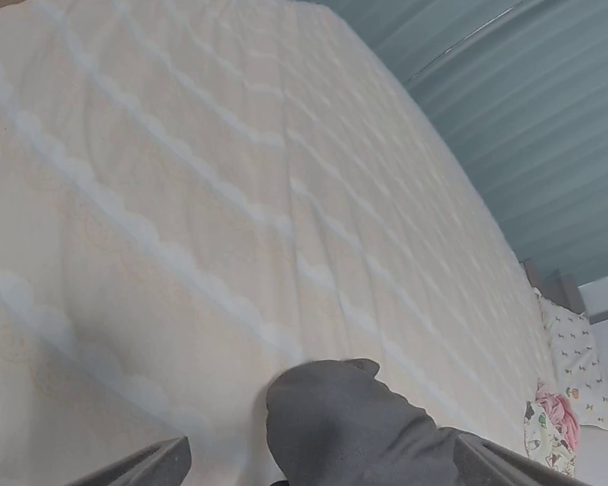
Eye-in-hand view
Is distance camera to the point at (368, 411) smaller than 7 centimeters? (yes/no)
no

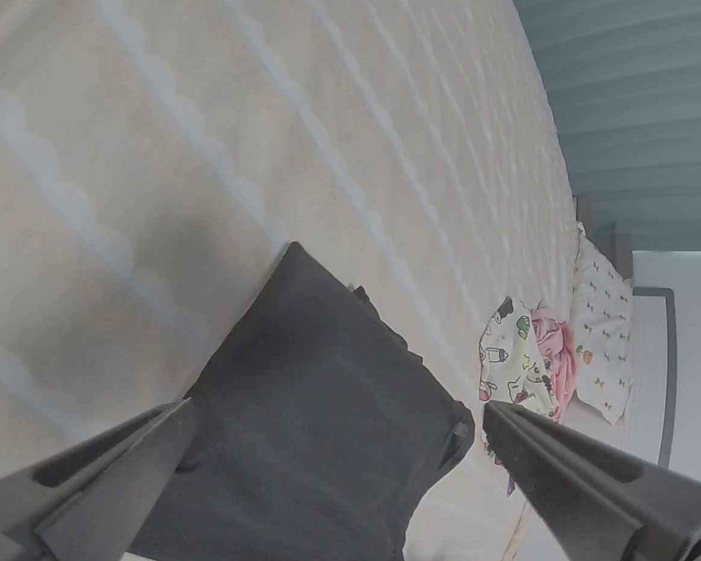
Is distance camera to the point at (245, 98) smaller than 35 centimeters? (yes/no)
yes

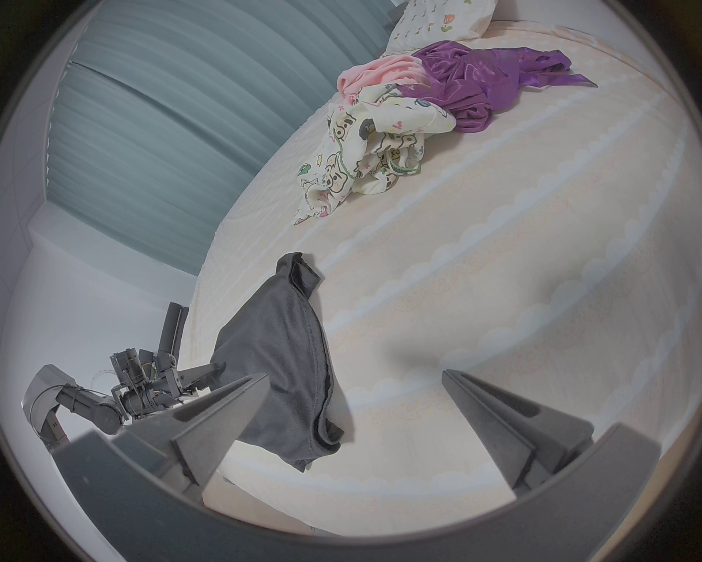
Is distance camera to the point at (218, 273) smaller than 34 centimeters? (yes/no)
no

